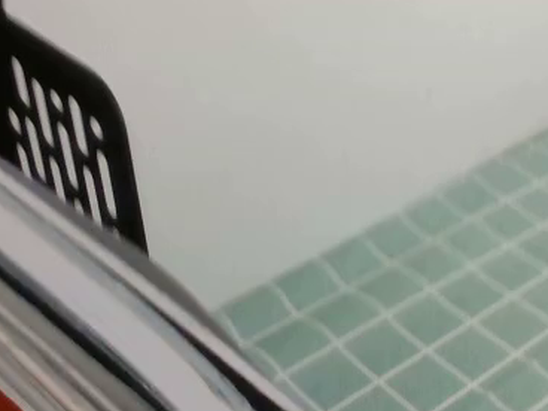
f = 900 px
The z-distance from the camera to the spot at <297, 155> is 70.3 cm.
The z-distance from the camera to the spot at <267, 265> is 74.4 cm.
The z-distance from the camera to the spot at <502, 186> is 88.2 cm.
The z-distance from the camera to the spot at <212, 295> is 71.5 cm.
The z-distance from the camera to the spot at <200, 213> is 65.9 cm.
